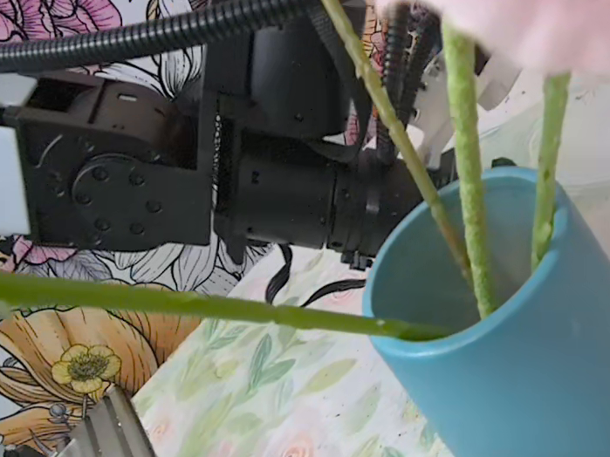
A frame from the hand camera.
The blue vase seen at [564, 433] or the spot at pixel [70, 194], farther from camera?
The spot at pixel [70, 194]
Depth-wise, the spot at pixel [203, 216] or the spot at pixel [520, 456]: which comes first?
The spot at pixel [520, 456]
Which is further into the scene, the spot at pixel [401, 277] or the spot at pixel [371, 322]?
The spot at pixel [401, 277]
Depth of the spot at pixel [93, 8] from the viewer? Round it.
Roughly 72 cm
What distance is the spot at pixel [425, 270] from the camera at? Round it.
Roughly 20 cm
